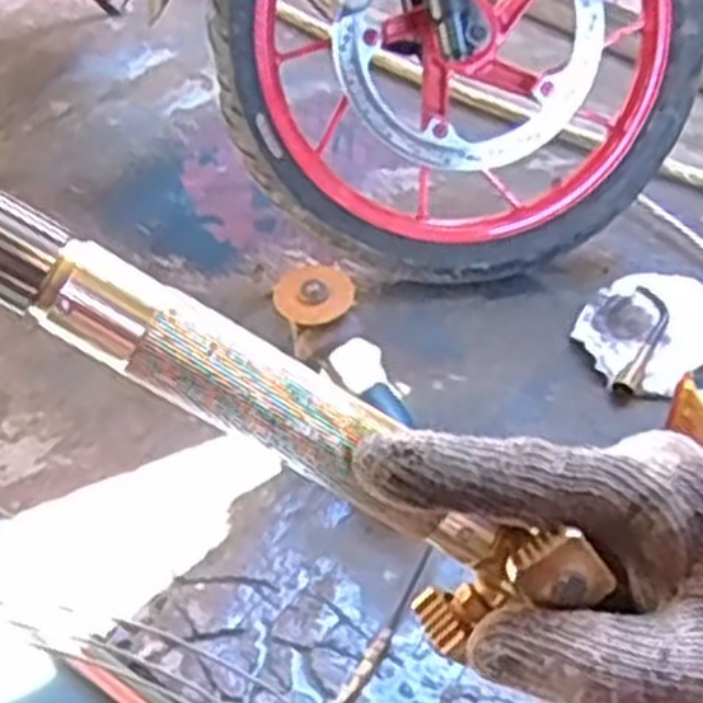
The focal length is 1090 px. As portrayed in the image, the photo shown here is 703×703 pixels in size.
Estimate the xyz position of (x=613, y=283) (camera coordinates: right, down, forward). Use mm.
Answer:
(299, -78, 1262)

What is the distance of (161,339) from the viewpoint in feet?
0.976

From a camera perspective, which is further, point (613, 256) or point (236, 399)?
point (613, 256)

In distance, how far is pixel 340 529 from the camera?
1019 mm

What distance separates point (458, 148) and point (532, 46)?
0.660 metres

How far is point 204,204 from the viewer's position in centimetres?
179.9

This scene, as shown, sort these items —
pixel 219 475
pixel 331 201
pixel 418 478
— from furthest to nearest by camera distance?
1. pixel 331 201
2. pixel 219 475
3. pixel 418 478

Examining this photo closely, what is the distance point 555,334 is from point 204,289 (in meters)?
0.407

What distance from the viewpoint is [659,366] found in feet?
3.826

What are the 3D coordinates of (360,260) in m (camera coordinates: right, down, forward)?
(0.010, -0.105, 1.268)

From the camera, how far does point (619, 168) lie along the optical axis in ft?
3.992

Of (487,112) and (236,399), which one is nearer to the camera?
(236,399)

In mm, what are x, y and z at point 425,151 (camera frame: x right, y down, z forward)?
(82, -222, 1227)

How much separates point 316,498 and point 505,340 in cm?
31.4

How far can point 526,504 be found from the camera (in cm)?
30.3

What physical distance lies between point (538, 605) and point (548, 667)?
0.69 inches

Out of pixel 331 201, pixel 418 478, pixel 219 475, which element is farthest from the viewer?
pixel 331 201

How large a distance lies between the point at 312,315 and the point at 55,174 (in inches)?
21.38

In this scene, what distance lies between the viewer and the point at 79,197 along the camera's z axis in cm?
142.8

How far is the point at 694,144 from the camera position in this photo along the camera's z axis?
152.8cm

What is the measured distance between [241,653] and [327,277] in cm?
40.7

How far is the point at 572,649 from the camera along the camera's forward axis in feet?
0.962

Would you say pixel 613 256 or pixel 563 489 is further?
pixel 613 256
